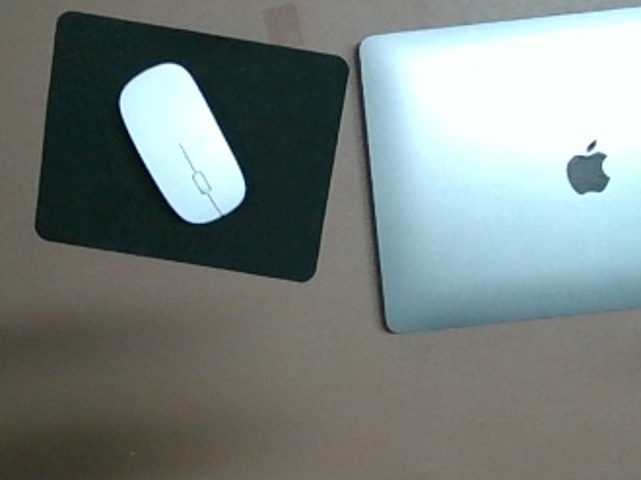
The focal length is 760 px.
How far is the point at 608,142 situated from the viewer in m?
0.535

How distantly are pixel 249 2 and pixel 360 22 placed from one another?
0.078m

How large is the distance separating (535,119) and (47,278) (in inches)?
14.51

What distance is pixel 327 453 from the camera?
0.564 m

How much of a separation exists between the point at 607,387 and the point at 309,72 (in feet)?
1.048

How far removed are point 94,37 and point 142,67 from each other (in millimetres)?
39

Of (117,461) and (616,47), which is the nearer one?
(616,47)

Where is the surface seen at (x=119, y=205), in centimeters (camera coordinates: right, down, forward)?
(-14.4, -2.4, 54.4)

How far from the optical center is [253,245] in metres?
0.548

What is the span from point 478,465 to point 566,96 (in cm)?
27.9

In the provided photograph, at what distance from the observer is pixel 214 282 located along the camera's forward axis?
1.809 feet

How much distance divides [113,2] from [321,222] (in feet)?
0.686

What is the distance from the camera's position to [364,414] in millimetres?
561

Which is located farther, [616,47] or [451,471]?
[451,471]

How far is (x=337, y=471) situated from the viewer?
56.5 cm

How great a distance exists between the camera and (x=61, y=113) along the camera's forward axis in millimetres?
538

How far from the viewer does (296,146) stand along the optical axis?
541mm

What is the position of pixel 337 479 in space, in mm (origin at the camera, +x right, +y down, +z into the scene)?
(13, 183, 566)

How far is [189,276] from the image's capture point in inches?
21.68

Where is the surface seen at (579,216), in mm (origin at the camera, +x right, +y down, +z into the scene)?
(185, -16, 540)
